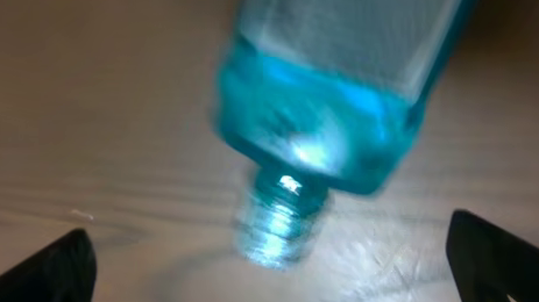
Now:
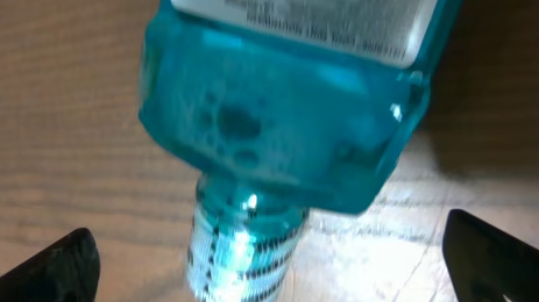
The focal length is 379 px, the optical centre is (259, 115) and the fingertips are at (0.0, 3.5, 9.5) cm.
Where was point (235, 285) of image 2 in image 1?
[275, 245]
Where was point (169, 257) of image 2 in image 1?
[206, 233]
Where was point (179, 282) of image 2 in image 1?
[217, 253]
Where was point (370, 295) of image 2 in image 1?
[370, 262]
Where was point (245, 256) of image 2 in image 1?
[283, 224]
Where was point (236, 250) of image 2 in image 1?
[277, 220]
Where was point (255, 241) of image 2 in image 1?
[292, 214]
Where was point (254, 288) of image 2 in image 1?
[288, 249]
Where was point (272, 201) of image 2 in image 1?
[308, 185]
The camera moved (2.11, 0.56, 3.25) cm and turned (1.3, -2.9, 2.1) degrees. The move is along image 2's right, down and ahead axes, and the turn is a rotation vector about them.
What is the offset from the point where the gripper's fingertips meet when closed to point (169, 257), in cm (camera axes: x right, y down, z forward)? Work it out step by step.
Match in image 1: (206, 233)
Lens distortion: small
Corrected for the turn = (206, 233) rotated by (-1.3, 2.9, -2.1) degrees = (230, 243)
Disparity in x = 230 − 169 = 61 px
Pixels from centre = 230 − 259 = -29 px
Depth = (focal length × move right − pixels from centre × move ahead) / disparity = (379 × 2.11 − (-29) × 3.25) / 61 = (799.69 − (-94.25)) / 61 = 893.94 / 61 = 14.7 cm
Right of the camera = (x − centre x) × depth / focal length = (169 − 259) × 14.7 / 379 = -3.5 cm
Down from the camera = (y − centre y) × depth / focal length = (257 − 115) × 14.7 / 379 = 5.5 cm
Offset = (right, down, depth) − fingertips = (-3.5, 5.5, 14.7) − (0.0, 3.5, 9.5) = (-3.5, 2.0, 5.2) cm
Would the fingertips close on that exact spot? no
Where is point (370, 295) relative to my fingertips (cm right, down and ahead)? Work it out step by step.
Match in image 1: (370, 262)
Lens distortion: small
Corrected for the turn = (370, 262) rotated by (-1.3, 2.9, -2.1) degrees = (398, 270)
Disparity in x = 398 − 370 = 28 px
Pixels from centre = 398 − 259 = 139 px
Depth = (focal length × move right − pixels from centre × move ahead) / disparity = (379 × 2.11 − 139 × 3.25) / 28 = (799.69 − 451.75) / 28 = 347.94 / 28 = 12.4 cm
Right of the camera = (x − centre x) × depth / focal length = (370 − 259) × 12.4 / 379 = 3.6 cm
Down from the camera = (y − centre y) × depth / focal length = (295 − 115) × 12.4 / 379 = 5.9 cm
Offset = (right, down, depth) − fingertips = (3.6, 5.9, 12.4) − (0.0, 3.5, 9.5) = (3.6, 2.4, 2.9) cm
Would the fingertips close on that exact spot? no
